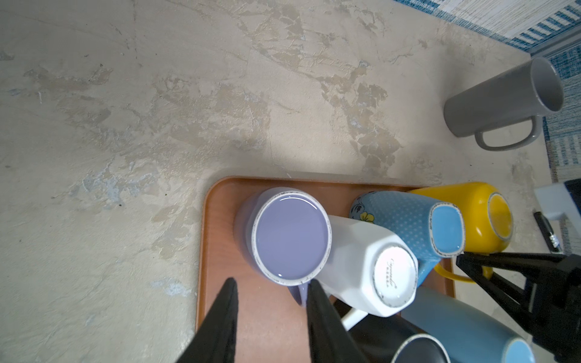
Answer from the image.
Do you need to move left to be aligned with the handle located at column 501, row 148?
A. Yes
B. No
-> B
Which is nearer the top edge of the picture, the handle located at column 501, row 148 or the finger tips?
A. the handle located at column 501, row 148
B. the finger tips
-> A
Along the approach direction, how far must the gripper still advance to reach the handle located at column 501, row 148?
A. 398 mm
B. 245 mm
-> B
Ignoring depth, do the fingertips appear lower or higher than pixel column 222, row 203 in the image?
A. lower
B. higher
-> A
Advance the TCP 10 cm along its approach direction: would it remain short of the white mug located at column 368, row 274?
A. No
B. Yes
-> A
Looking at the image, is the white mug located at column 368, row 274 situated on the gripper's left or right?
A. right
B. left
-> A
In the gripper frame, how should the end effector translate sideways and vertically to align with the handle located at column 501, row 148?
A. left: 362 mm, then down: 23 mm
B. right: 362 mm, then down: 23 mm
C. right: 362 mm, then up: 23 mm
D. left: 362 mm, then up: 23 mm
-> B
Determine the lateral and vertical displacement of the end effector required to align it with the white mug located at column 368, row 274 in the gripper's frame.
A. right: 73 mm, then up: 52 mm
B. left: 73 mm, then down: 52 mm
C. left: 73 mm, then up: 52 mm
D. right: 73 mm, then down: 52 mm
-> D
